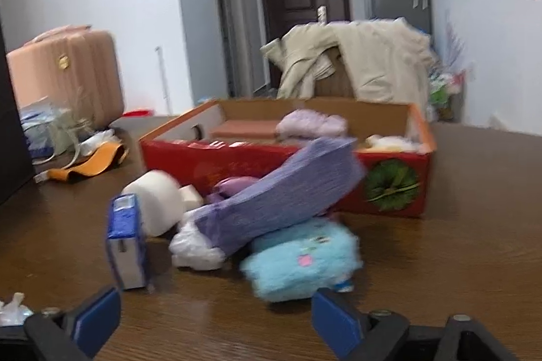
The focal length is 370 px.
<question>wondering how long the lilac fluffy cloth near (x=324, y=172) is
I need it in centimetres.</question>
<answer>About 12.8 cm.</answer>
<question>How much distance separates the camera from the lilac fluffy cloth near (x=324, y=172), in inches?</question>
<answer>About 10.0 in.</answer>
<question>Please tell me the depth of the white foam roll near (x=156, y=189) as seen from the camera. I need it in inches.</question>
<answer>About 13.5 in.</answer>
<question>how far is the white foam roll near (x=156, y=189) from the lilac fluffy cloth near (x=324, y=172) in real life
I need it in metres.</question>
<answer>About 0.160 m.</answer>
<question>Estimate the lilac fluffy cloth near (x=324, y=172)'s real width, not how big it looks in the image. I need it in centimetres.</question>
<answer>About 4.4 cm.</answer>
